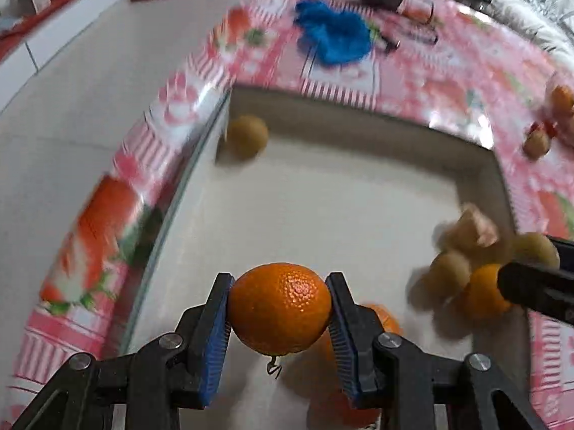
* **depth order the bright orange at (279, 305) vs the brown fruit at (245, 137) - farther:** the brown fruit
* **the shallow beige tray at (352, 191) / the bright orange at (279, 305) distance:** 12.7 cm
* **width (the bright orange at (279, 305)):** 3.2 cm
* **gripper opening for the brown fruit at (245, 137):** 2.8 cm
